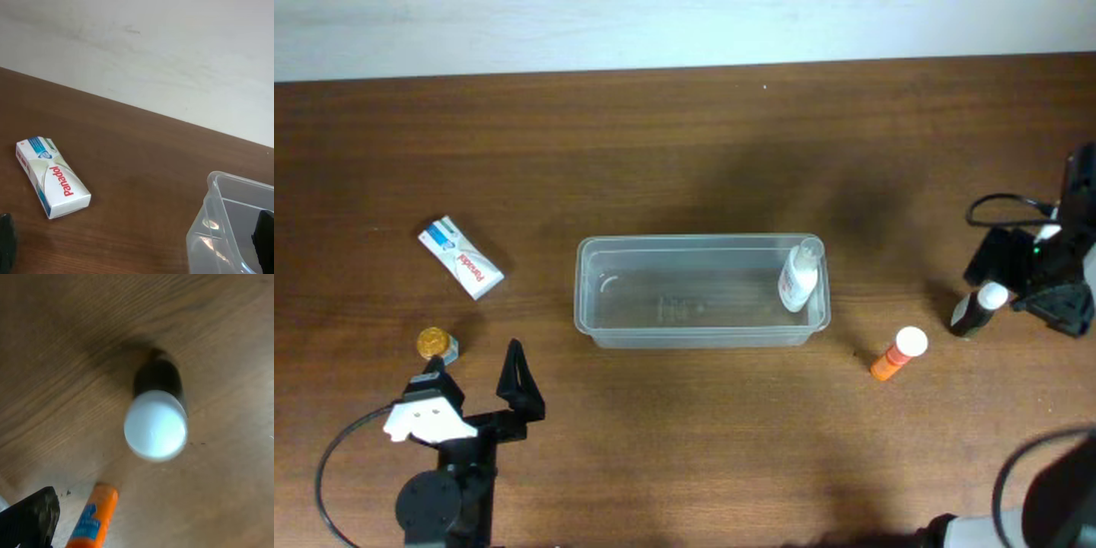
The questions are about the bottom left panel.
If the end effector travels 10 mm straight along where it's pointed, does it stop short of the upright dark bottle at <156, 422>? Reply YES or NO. YES
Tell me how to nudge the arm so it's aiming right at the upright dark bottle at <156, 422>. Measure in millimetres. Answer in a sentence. For the TCP to aim directly at the upright dark bottle at <156, 422>, the required in-plane correction is 5 mm to the left and 19 mm up.
